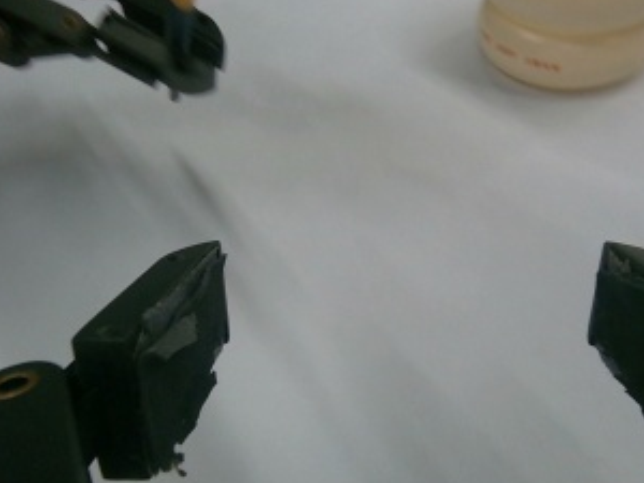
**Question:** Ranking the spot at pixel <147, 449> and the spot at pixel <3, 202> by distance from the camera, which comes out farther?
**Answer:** the spot at pixel <3, 202>

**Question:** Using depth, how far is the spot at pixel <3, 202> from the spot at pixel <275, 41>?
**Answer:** 19.5 cm

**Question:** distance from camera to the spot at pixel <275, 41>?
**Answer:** 32.8 cm

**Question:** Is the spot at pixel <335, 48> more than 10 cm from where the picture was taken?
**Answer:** yes

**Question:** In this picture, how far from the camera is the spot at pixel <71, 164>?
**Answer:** 29.3 cm

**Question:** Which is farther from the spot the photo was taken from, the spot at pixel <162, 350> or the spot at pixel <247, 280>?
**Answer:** the spot at pixel <247, 280>

